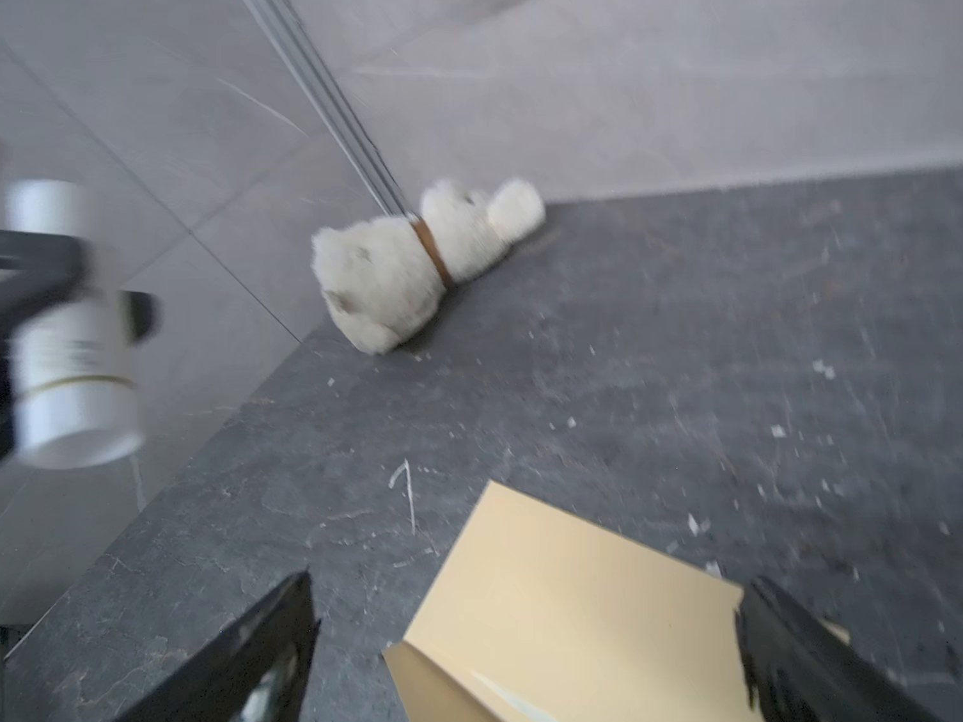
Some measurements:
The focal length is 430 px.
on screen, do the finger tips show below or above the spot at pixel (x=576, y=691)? Above
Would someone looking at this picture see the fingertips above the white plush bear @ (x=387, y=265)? No
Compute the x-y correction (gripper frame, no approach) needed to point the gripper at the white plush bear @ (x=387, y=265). 145 mm left, 45 mm down
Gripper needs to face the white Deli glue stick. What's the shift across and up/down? 131 mm left, 25 mm up
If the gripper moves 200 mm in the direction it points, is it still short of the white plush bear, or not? Yes
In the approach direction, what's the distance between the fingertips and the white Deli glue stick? 48 mm
